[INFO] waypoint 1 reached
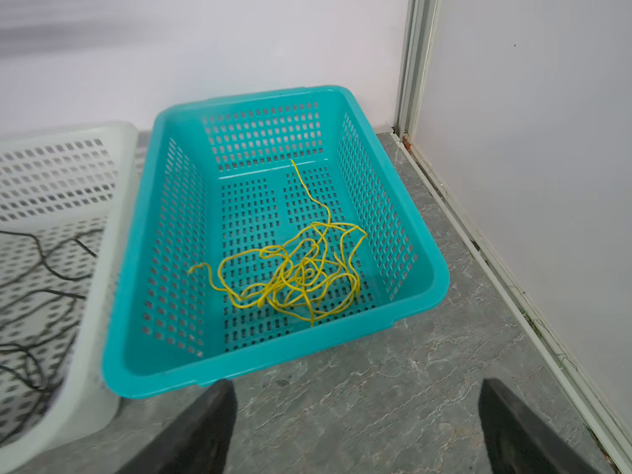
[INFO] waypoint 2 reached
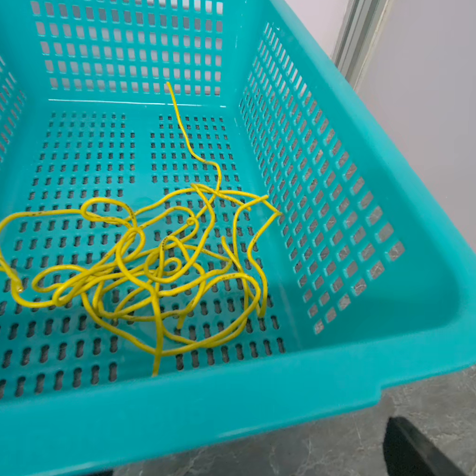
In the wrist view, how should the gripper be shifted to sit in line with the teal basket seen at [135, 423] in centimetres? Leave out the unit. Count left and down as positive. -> (2.5, -2.4)
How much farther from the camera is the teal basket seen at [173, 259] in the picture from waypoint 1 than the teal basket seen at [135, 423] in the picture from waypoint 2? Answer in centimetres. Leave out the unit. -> 21.3
